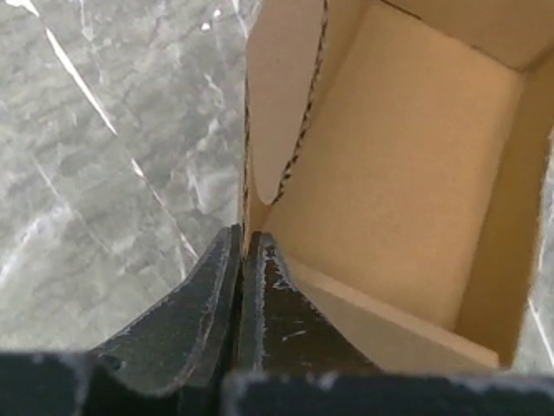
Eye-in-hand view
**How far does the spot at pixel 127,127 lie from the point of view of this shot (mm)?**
approx. 294 mm

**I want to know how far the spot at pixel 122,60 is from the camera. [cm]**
approx. 30.5 cm

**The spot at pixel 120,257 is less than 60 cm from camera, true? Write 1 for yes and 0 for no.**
1

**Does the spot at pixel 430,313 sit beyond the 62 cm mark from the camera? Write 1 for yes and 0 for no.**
0

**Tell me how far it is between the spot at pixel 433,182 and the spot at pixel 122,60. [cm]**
approx. 15.6 cm

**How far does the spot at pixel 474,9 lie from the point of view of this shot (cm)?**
approx. 31.0 cm

